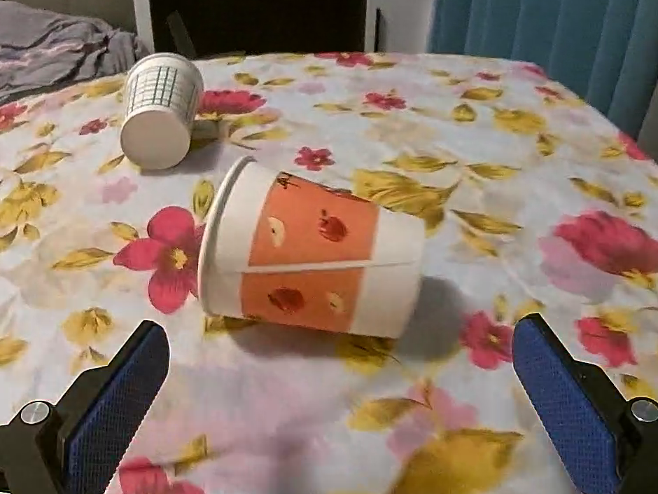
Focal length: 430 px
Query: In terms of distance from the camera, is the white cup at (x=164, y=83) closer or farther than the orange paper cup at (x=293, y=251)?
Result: farther
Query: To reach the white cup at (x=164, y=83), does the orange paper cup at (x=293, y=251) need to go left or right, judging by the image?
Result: left
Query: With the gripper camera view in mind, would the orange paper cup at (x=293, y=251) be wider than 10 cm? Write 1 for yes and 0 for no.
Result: 0
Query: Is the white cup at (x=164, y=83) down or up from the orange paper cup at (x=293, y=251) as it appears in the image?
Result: up
